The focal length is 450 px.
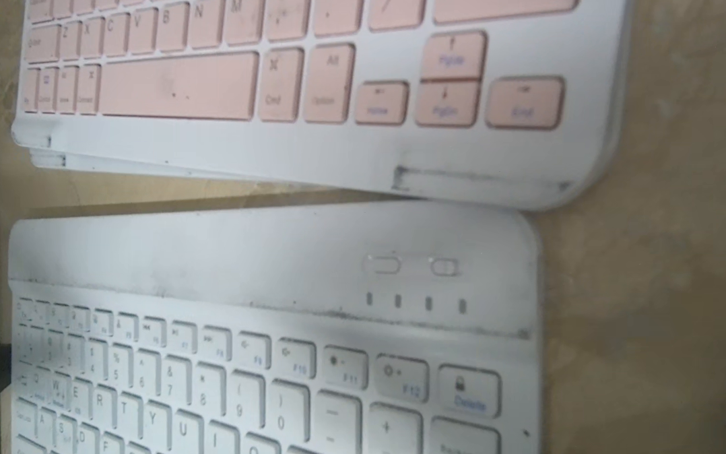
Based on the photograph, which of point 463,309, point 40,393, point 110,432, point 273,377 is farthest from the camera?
point 40,393

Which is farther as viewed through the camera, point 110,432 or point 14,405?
point 14,405

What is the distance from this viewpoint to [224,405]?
149 mm

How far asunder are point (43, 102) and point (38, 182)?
0.044m

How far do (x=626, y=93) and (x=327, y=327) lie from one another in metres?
0.089

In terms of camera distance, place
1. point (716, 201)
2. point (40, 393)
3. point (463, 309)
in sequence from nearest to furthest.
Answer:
1. point (716, 201)
2. point (463, 309)
3. point (40, 393)

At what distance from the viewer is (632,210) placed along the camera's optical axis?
95 mm

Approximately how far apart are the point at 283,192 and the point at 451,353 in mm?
67

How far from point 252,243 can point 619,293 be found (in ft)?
0.333

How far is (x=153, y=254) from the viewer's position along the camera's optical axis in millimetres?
171

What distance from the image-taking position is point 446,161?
0.111 metres

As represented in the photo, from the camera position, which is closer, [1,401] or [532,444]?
[532,444]

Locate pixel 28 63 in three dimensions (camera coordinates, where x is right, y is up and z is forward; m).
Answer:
(-0.160, 0.072, 0.210)

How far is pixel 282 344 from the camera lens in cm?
13.8

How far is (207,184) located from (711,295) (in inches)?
5.55

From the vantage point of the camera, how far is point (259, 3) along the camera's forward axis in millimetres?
137

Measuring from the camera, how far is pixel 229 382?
5.84 inches

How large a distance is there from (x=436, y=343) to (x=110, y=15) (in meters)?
0.172

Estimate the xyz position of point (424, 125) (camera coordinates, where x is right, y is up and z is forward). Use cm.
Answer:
(1.5, 2.3, 11.2)

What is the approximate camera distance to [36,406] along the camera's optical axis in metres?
0.216

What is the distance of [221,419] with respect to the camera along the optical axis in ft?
0.491

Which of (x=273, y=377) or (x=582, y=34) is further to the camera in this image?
(x=273, y=377)

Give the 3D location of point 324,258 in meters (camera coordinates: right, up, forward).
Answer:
(-0.012, -0.009, 0.131)
